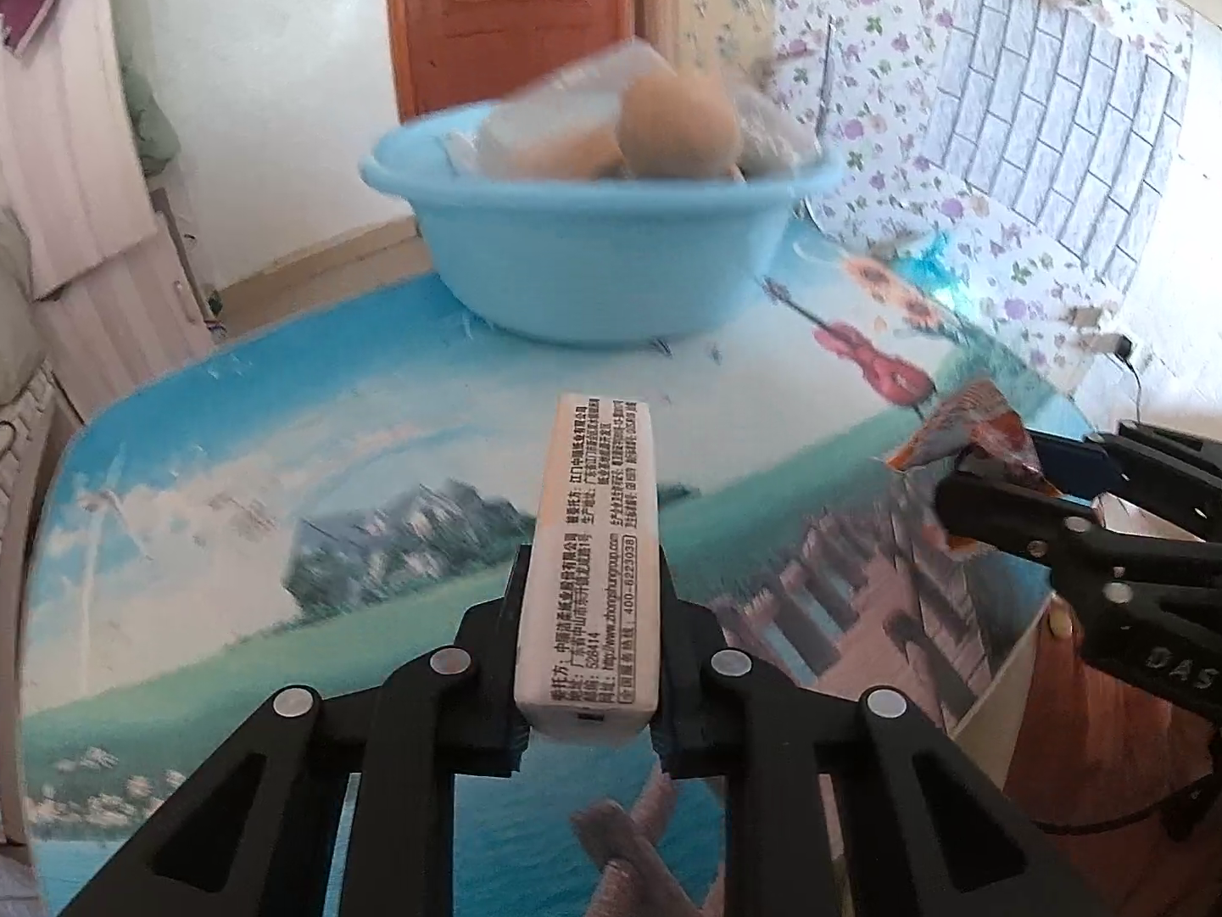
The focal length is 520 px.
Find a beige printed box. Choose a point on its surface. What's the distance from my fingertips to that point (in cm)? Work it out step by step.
Where the fingertips would meet: at (585, 563), depth: about 13.1 cm
Beige printed box: at (596, 555), depth: about 7.4 cm
Forward = object depth - fingertip depth = 7.4 - 13.1 = -5.7 cm
Right of the fingertips: about 0.2 cm
Down from the fingertips: about -1.6 cm
Distance = sqrt(forward^2 + right^2 + down^2) = sqrt((-5.7)^2 + 0.2^2 + (-1.6)^2) = 5.9 cm
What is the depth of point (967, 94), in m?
0.793
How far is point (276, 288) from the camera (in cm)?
136.4
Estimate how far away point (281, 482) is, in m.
0.195
